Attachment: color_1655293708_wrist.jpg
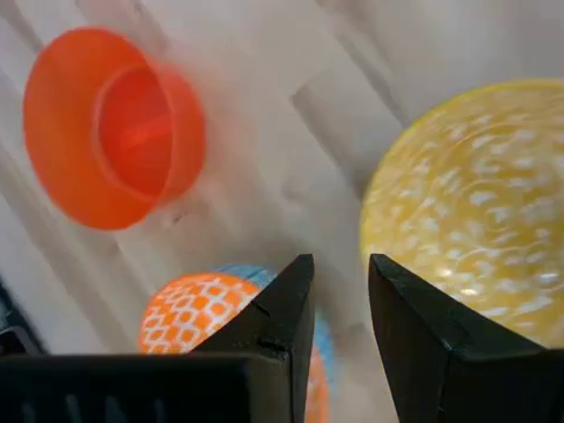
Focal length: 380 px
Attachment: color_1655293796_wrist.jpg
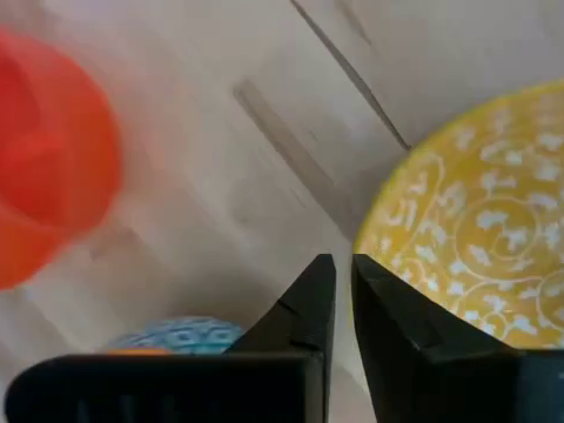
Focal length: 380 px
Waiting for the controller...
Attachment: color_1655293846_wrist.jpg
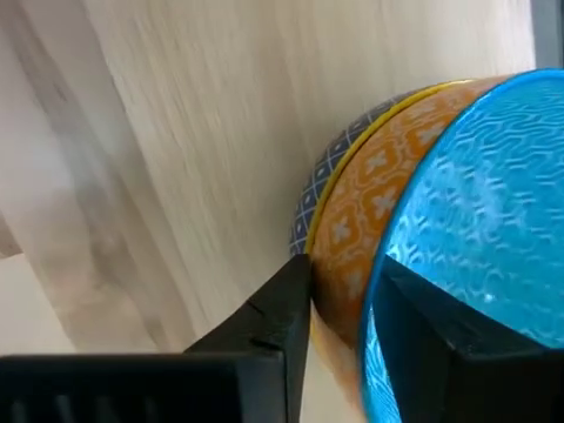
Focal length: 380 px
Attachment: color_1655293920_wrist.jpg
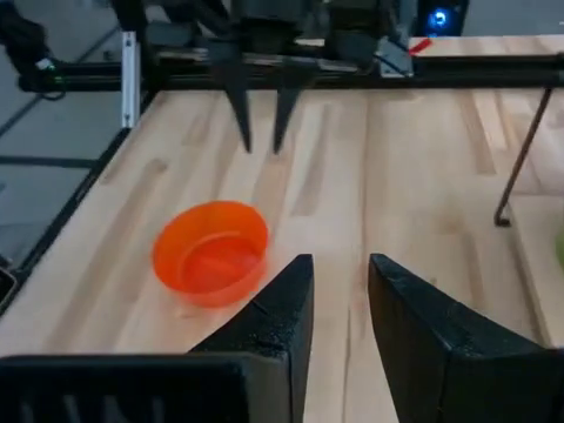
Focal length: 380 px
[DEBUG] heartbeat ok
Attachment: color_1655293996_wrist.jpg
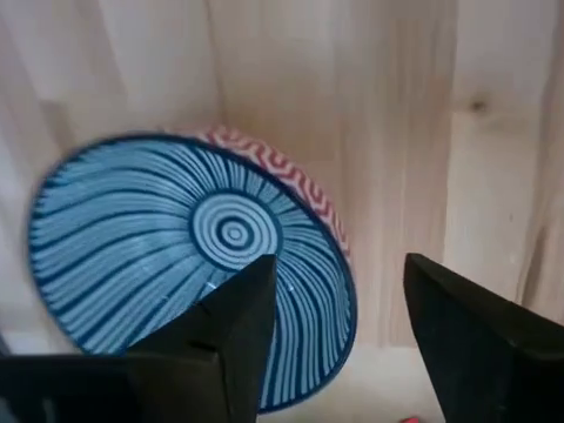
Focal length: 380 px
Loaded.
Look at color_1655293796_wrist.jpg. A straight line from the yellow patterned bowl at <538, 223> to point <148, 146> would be 17.2 centimetres long.
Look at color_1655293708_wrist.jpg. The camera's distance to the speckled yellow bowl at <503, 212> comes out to 18.0 centimetres.
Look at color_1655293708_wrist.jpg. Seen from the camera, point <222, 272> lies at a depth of 21.2 centimetres.
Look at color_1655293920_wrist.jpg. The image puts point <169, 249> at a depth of 41.5 centimetres.
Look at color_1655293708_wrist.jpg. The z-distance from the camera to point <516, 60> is 17.3 centimetres.
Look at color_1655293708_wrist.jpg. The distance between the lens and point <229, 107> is 24.3 centimetres.
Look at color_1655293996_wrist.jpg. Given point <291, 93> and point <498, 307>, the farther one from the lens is point <291, 93>.
